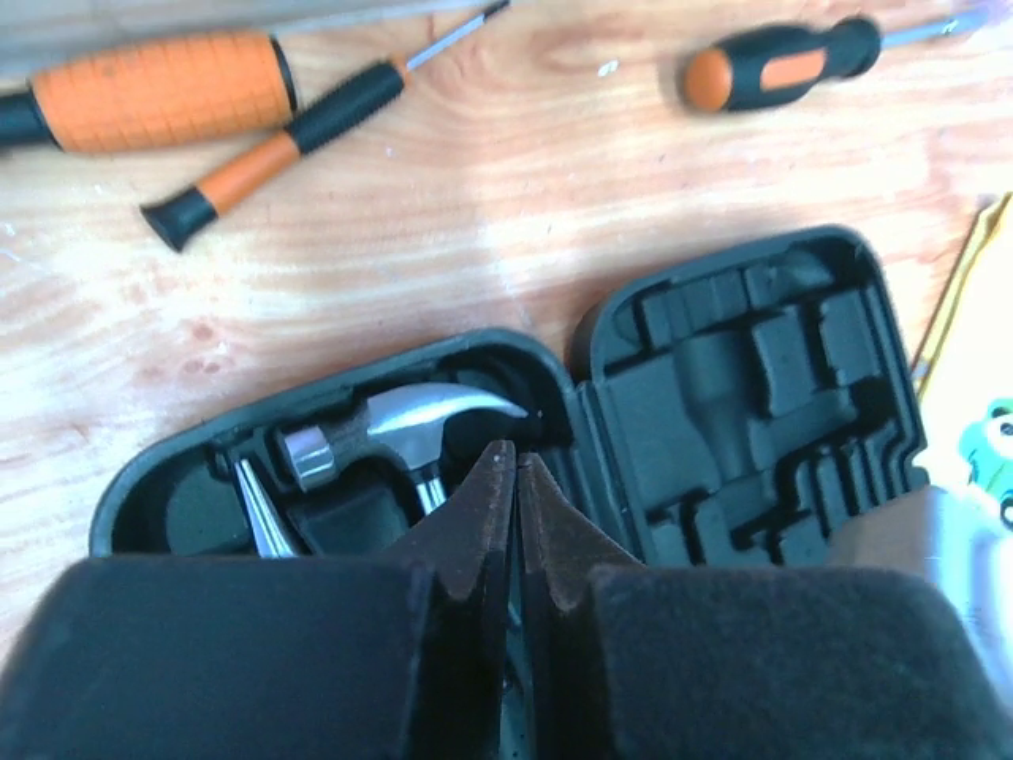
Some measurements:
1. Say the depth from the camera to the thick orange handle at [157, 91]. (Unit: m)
0.16 m
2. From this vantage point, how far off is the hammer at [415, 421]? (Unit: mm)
184 mm
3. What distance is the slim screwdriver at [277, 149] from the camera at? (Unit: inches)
7 in
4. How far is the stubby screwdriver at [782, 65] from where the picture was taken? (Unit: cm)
24 cm
